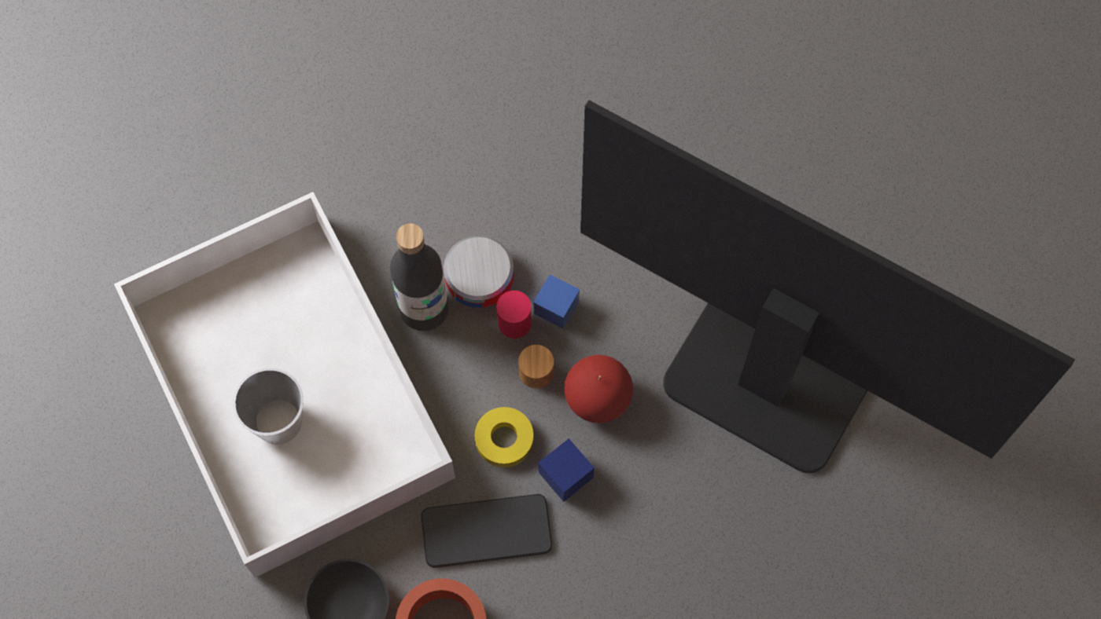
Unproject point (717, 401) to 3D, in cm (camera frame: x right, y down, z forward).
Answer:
(20.0, 11.0, 213.7)

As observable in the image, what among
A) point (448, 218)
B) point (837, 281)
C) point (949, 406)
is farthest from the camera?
point (448, 218)

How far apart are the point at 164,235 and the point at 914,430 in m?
0.95

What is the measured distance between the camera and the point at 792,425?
6.975ft

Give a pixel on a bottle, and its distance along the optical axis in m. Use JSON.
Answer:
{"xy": [418, 280], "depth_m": 2.036}

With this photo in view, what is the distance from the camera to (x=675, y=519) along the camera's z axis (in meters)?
2.10

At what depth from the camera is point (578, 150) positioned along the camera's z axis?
226.2 centimetres

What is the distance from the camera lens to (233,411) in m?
2.06

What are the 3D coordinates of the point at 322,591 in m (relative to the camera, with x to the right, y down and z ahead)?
(-0.264, 0.325, 2.058)

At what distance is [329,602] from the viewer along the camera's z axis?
6.758 ft

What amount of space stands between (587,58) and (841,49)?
12.97 inches

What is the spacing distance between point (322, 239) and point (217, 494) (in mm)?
363

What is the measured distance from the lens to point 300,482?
6.923ft

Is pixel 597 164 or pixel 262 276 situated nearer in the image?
pixel 597 164

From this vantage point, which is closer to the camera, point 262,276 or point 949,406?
point 949,406

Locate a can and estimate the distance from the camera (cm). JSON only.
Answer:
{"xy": [478, 271], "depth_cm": 216.8}

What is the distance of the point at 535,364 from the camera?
6.955 feet

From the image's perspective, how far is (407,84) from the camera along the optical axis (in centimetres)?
229.5

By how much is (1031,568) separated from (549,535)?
0.56 meters
